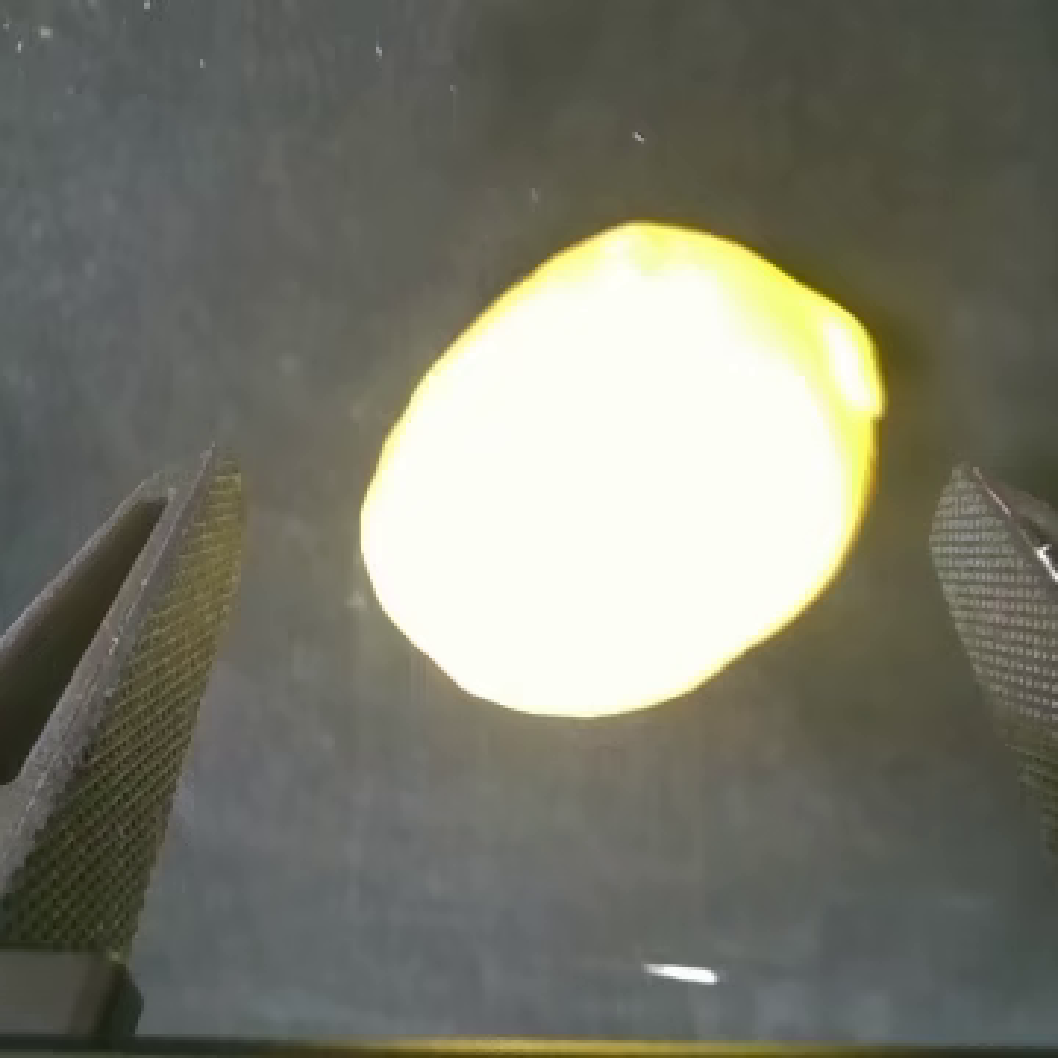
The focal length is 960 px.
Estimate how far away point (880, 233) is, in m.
0.145
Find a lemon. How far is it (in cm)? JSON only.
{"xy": [618, 468], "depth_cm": 12.7}
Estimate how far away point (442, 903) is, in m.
0.254
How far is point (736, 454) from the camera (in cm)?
12.3
